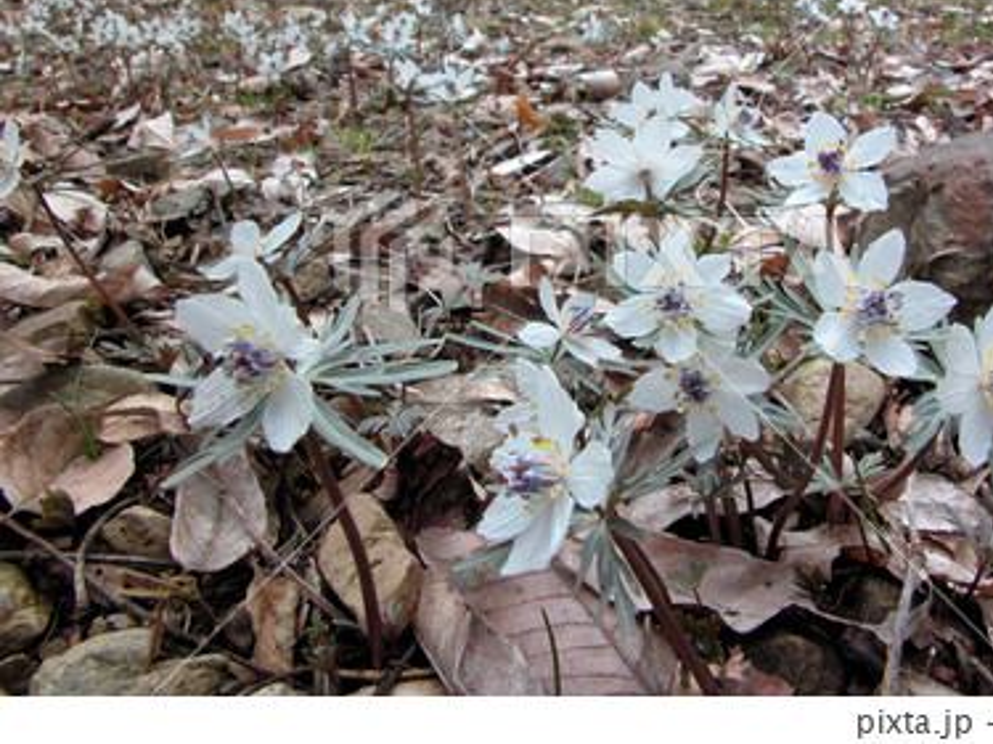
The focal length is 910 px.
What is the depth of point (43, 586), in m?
0.129
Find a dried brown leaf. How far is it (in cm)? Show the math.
Location: (522, 639)
Opposite edges: (422, 599), (673, 676)
Span in pixels = sqrt((673 - 422)^2 + (676 - 599)^2) = 263 px
Actual span ≈ 3.4 cm
Depth = focal length * actual span / span in pixels = 910 * 3.4 / 263 = 11.8 cm
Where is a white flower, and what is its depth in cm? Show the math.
Location: (544, 472)
Opposite edges: (528, 570), (554, 377)
Span in pixels = sqrt((554 - 528)^2 + (570 - 377)^2) = 195 px
Actual span ≈ 2.0 cm
Depth = focal length * actual span / span in pixels = 910 * 2.0 / 195 = 9.3 cm
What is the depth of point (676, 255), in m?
0.106
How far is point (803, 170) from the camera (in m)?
0.122
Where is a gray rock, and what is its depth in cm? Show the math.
Location: (125, 671)
Opposite edges: (38, 671), (226, 671)
Span in pixels = 226 - 38 = 188 px
Actual span ≈ 2.4 cm
Depth = focal length * actual span / span in pixels = 910 * 2.4 / 188 = 11.6 cm
